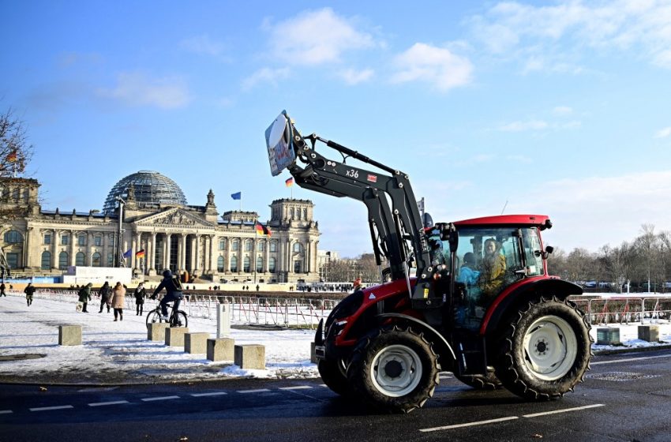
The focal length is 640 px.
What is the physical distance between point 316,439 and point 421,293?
2975mm

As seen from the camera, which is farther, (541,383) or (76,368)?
(76,368)

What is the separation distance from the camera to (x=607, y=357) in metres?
17.8

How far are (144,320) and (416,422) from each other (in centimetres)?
2665

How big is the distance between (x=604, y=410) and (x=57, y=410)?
27.7 feet

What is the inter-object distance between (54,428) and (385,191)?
19.3 feet

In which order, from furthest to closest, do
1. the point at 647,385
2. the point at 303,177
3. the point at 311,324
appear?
1. the point at 311,324
2. the point at 647,385
3. the point at 303,177

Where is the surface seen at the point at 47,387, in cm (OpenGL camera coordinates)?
(-557, -323, -1248)

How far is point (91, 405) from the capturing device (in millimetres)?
10578

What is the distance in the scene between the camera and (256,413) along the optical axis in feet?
32.1

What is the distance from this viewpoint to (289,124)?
10.0 m

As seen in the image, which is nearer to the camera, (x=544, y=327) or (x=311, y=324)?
(x=544, y=327)

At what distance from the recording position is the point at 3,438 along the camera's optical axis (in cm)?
807

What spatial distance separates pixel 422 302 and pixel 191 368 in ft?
23.6

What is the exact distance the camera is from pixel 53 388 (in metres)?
12.4

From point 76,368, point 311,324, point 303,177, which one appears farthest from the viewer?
point 311,324

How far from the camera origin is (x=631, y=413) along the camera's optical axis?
964 centimetres

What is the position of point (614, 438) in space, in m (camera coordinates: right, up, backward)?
(3.52, -2.74, -8.12)

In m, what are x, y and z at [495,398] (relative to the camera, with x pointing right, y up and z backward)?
(2.68, -2.97, -10.82)

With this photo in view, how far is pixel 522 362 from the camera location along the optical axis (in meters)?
10.0

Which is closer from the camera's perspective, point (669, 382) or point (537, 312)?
point (537, 312)

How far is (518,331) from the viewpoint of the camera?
998 cm

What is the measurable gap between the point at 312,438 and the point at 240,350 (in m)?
7.07
